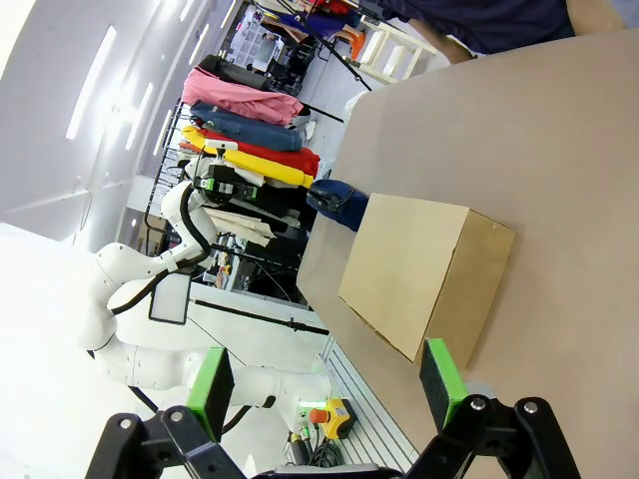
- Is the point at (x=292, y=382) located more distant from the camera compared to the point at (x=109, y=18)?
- no
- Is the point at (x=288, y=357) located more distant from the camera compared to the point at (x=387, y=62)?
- no
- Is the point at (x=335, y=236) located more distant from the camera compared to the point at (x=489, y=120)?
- yes
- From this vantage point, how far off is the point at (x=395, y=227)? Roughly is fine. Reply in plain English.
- In camera coordinates, the point at (x=395, y=227) has a depth of 492 millimetres.
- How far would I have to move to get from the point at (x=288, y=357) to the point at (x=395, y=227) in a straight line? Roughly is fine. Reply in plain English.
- Taking depth into account, the point at (x=288, y=357) and the point at (x=395, y=227) are 935 millimetres apart.
